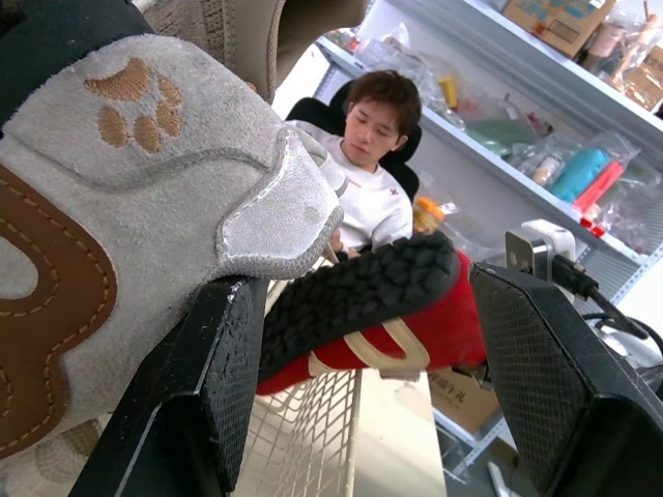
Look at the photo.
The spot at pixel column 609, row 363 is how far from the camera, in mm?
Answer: 60 mm
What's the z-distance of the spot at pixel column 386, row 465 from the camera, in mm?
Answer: 369 mm
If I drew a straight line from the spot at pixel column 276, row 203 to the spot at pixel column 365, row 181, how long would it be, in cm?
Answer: 115.1 cm
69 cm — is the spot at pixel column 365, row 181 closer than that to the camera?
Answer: no
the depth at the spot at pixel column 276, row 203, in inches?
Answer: 3.6 in
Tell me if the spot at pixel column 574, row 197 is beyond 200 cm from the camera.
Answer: no
